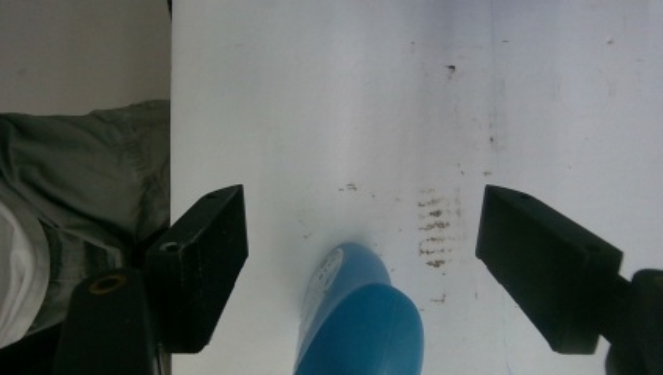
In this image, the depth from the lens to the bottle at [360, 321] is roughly 15 centimetres.
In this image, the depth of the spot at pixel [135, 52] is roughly 94 centimetres.
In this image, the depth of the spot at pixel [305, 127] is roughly 30 centimetres.
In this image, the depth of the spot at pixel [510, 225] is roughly 9 centimetres.
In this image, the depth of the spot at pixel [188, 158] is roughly 30 centimetres.
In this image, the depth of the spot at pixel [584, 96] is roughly 31 centimetres.
